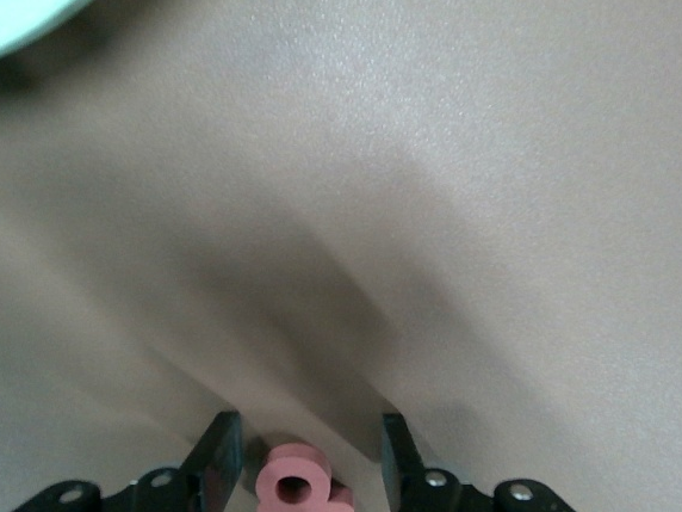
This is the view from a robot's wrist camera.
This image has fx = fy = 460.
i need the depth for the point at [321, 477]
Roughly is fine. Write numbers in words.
one hundred forty-nine millimetres
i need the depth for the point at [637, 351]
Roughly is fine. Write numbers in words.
one hundred forty-eight millimetres
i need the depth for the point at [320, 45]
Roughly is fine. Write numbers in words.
one hundred twenty-eight millimetres
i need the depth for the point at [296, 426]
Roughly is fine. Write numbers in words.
one hundred fifty-two millimetres
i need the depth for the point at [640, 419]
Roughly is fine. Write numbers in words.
one hundred fifty-two millimetres
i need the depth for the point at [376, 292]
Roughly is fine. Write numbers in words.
one hundred forty-three millimetres
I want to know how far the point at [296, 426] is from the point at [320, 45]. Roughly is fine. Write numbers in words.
one hundred seventeen millimetres
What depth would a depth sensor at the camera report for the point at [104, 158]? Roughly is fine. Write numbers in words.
one hundred thirty-three millimetres
